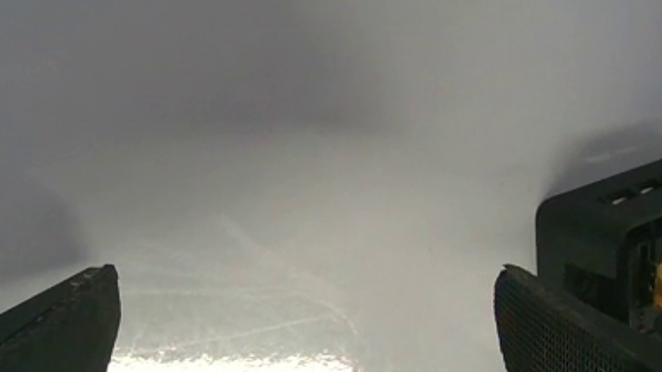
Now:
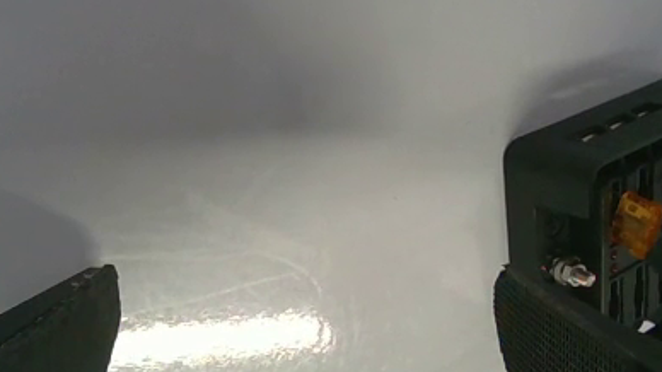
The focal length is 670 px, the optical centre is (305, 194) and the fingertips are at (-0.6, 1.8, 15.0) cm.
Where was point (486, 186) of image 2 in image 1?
[519, 244]
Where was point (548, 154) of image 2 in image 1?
[578, 214]
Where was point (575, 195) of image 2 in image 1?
[604, 255]
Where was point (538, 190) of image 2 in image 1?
[567, 248]
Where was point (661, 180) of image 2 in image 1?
out of view
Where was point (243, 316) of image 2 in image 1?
[282, 353]
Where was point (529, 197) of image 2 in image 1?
[559, 254]
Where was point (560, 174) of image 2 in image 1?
[589, 234]
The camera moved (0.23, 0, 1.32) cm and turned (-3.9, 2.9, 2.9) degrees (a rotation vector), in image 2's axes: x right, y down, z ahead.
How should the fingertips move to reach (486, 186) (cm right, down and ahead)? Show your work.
Match in image 1: (519, 244)
Lens distortion: small
Without the rotation = (519, 244) rotated by (3.9, -2.9, -2.9) degrees = (483, 188)
Disparity in x = 483 - 486 = -3 px, too small to triangulate
Depth ≈ 20.9 cm
Right of the camera = (x - centre x) * depth / focal length = (486 - 305) * 20.9 / 670 = 5.6 cm
Down from the camera = (y - centre y) * depth / focal length = (186 - 194) * 20.9 / 670 = -0.2 cm
From the fingertips = (right, down, depth) - fingertips = (5.6, -0.2, 20.9) - (-0.6, 1.8, 15.0) = (6.2, -2.0, 5.9) cm
Would the fingertips close on that exact spot? no
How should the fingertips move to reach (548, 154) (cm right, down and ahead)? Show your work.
Match in image 1: (578, 214)
Lens distortion: small
Without the rotation = (578, 214) rotated by (3.9, -2.9, -2.9) degrees = (539, 156)
Disparity in x = 539 - 548 = -9 px, too small to triangulate
Depth ≈ 19.1 cm
Right of the camera = (x - centre x) * depth / focal length = (548 - 305) * 19.1 / 670 = 6.9 cm
Down from the camera = (y - centre y) * depth / focal length = (154 - 194) * 19.1 / 670 = -1.1 cm
From the fingertips = (right, down, depth) - fingertips = (6.9, -1.1, 19.1) - (-0.6, 1.8, 15.0) = (7.5, -2.9, 4.1) cm
Would the fingertips close on that exact spot? no
